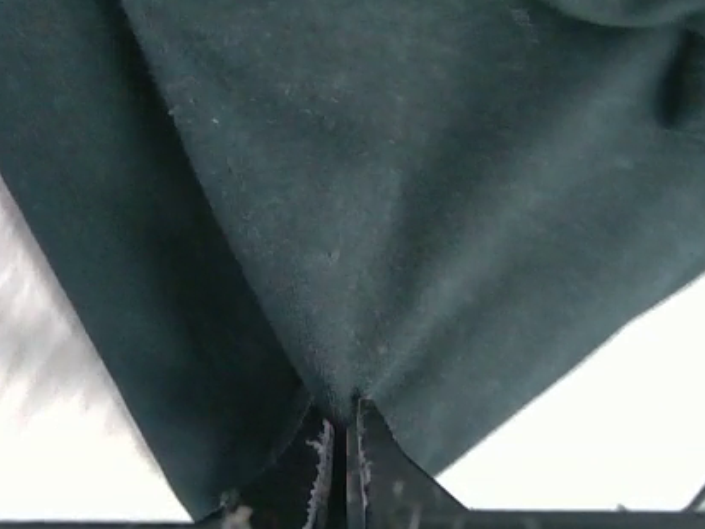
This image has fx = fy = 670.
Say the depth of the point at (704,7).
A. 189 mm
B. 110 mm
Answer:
A
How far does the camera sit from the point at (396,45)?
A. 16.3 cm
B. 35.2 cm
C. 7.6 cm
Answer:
A
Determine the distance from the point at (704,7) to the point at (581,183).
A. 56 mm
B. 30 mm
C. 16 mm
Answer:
A
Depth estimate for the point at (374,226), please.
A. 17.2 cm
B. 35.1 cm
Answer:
A
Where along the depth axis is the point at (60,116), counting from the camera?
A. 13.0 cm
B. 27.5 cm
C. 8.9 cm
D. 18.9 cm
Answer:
A
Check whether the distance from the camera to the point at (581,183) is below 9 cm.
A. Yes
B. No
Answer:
B
